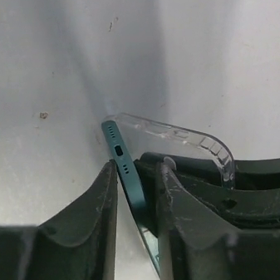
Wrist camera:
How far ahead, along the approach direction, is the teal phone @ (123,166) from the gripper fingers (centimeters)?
0.9
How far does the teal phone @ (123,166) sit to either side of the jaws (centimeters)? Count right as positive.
-0.7
